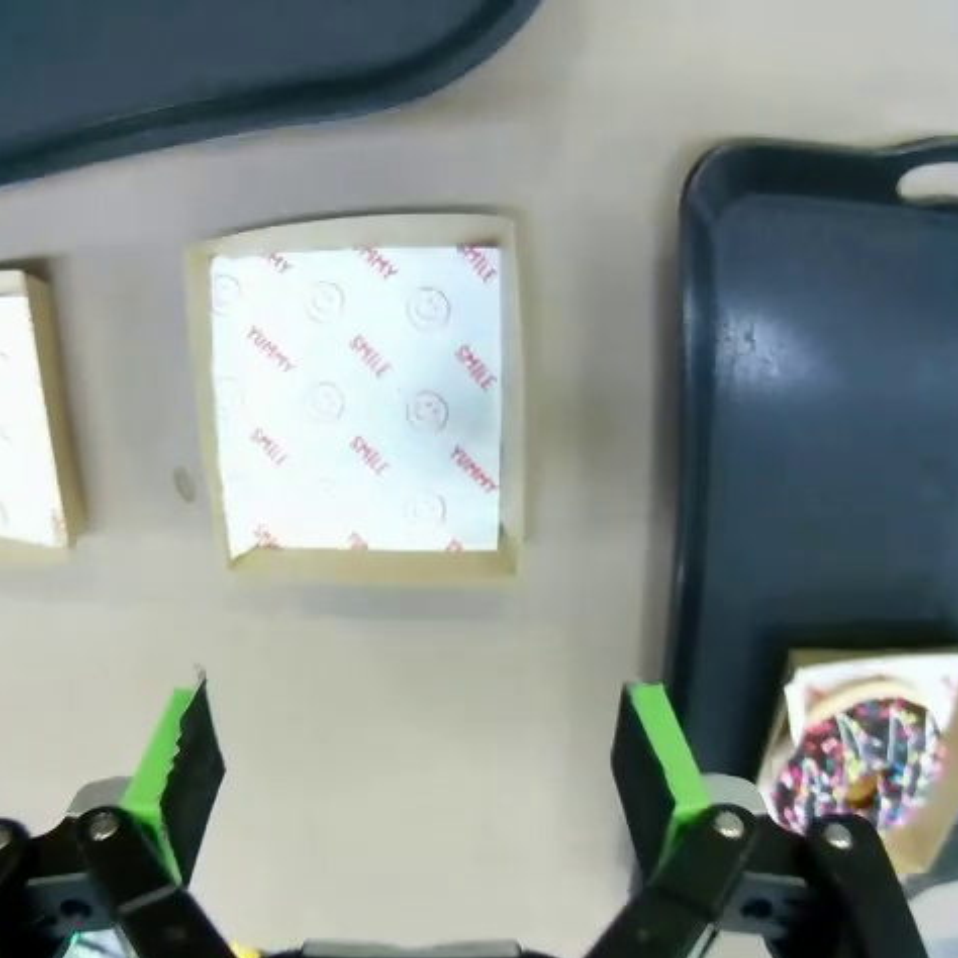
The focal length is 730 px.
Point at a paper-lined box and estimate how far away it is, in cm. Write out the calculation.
Position in the image: (356, 342)
Edges: (349, 219), (367, 578)
Size in the image = sqrt((367 - 349)^2 + (578 - 219)^2) = 359 px
True size ≈ 15.8 cm
Depth = focal length * true size / size in the image = 730 * 15.8 / 359 = 32.1 cm
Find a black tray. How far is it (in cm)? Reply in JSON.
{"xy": [866, 496], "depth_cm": 28.1}
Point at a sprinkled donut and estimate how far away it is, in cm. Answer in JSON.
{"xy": [870, 762], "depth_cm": 28.1}
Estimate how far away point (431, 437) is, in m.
0.31
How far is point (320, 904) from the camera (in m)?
0.43
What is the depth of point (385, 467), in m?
0.32
